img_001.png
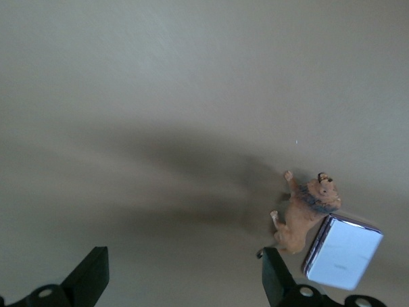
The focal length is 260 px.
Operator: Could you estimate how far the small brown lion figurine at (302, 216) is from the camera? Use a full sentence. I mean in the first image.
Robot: The small brown lion figurine at (302, 216) sits 25.7 centimeters from the camera.
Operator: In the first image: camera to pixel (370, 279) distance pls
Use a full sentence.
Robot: Relative to the camera, pixel (370, 279) sits at a depth of 34.9 centimeters.
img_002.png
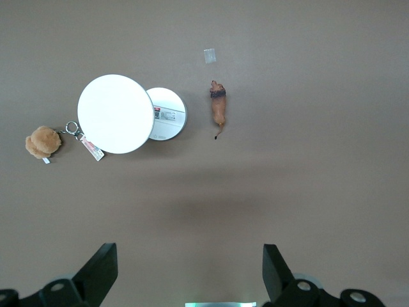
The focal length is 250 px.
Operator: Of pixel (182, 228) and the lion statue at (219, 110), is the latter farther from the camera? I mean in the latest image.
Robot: no
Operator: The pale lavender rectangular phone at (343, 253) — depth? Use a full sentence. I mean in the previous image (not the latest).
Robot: Measured from the camera, the pale lavender rectangular phone at (343, 253) is 31.6 centimeters away.
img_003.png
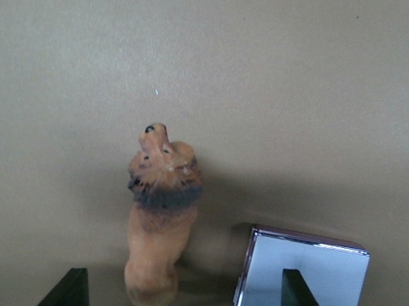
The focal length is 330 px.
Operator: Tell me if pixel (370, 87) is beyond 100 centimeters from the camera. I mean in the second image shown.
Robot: no
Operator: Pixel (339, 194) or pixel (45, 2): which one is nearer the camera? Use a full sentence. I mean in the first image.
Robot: Looking at pixel (339, 194) and pixel (45, 2), what sits nearer the lens is pixel (45, 2).
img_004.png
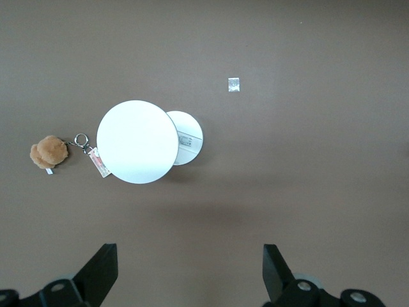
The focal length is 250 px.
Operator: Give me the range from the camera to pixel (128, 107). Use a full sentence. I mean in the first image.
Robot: The scene depth at pixel (128, 107) is 26.4 centimeters.
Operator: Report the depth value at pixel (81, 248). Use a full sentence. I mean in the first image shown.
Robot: The scene depth at pixel (81, 248) is 29.2 centimeters.
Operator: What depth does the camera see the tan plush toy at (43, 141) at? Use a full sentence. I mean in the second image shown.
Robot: The image puts the tan plush toy at (43, 141) at a depth of 56.3 centimeters.
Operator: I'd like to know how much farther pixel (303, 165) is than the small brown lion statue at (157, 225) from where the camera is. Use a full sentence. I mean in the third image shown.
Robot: Along the viewing axis, pixel (303, 165) lies beyond the small brown lion statue at (157, 225) by 5.9 centimeters.
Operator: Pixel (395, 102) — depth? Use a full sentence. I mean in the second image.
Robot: Pixel (395, 102) appears at a camera distance of 56.8 centimeters.
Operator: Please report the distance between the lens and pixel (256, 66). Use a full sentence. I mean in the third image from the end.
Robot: The image puts pixel (256, 66) at a depth of 56.2 centimeters.
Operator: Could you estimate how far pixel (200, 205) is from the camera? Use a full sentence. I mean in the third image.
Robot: Pixel (200, 205) sits 20.5 centimeters from the camera.
